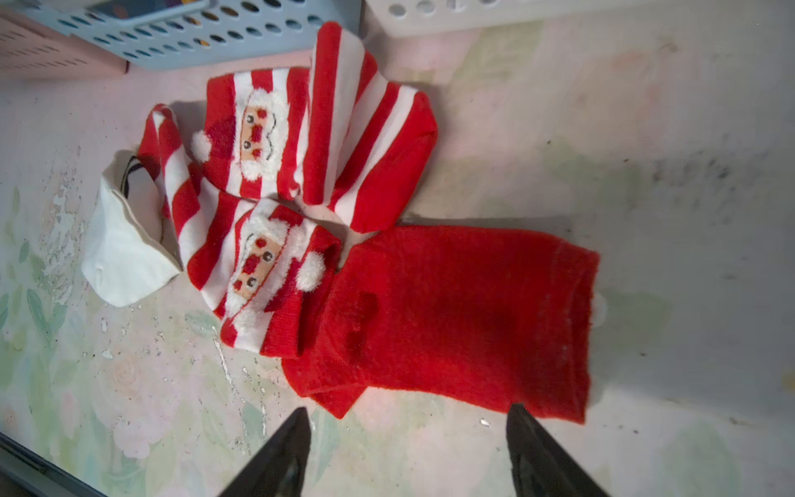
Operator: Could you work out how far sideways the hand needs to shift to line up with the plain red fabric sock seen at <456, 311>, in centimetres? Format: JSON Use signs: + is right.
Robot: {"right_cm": 2.6}
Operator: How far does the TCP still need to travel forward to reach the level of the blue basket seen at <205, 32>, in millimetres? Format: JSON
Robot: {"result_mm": 145}
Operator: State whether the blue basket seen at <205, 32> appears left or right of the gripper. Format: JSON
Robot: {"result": "left"}
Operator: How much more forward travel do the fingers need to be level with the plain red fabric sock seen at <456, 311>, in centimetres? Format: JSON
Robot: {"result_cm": 4.9}
